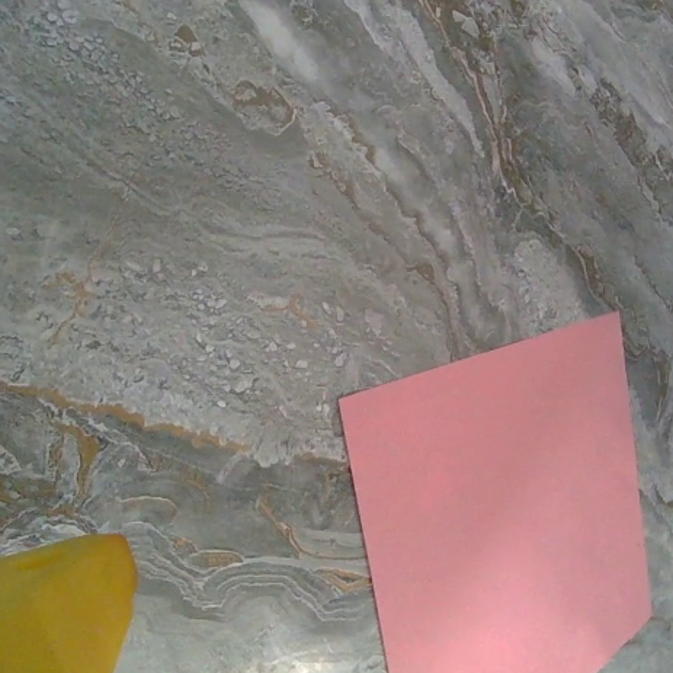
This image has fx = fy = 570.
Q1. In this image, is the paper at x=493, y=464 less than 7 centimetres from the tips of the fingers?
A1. no

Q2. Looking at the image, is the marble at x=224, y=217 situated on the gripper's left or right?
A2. Left, judging by the image.

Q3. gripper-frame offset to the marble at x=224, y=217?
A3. Move the gripper 6.2 centimetres left, 3.1 centimetres up and 11.4 centimetres forward.

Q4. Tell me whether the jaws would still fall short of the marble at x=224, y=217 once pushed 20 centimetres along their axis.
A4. no

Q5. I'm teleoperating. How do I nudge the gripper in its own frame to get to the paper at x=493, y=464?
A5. In the end effector's own frame, reaching the paper at x=493, y=464 takes a move of 3.6 centimetres right, 8.9 centimetres down and 14.6 centimetres forward.

